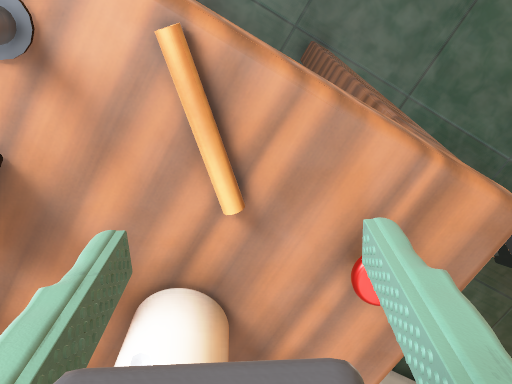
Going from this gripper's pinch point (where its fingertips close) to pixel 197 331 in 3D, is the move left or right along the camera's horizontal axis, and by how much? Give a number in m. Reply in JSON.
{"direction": "left", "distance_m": 0.031}

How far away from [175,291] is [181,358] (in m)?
0.062

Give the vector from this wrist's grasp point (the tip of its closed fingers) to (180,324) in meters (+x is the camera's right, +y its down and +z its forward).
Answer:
(-0.041, 0.059, 0.116)

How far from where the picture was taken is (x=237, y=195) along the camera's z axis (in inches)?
11.17

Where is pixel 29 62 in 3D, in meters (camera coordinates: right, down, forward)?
(-0.124, -0.071, 0.263)

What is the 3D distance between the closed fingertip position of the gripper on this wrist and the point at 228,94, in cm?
12.8

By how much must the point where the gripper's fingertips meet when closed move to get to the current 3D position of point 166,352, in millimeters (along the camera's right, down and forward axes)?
(-45, 68, 93)

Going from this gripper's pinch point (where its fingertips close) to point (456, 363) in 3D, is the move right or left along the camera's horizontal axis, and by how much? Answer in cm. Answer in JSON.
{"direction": "right", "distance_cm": 4.3}

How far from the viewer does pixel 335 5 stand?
1002 millimetres

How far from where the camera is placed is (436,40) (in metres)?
1.032

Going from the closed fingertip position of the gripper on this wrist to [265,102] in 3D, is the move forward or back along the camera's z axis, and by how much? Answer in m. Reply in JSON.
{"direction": "forward", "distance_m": 0.106}

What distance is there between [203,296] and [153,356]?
6.6 centimetres

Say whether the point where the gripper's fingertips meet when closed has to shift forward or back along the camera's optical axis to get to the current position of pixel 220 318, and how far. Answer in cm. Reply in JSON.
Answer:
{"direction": "forward", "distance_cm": 14.6}

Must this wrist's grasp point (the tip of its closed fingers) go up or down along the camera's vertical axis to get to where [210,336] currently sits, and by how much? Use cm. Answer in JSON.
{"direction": "down", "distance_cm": 6.7}

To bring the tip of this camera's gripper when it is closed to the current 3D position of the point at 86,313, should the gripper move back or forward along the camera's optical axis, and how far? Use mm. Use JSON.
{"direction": "back", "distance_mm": 44}

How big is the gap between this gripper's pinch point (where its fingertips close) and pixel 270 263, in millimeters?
152

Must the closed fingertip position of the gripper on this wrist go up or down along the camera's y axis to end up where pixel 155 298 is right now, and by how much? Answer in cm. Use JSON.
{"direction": "down", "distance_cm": 5.0}

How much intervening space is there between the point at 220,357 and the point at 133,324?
0.198 feet

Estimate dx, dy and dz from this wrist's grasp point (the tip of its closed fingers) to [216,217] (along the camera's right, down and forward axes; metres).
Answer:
(-0.021, -0.003, 0.134)

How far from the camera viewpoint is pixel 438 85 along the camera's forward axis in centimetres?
107.1
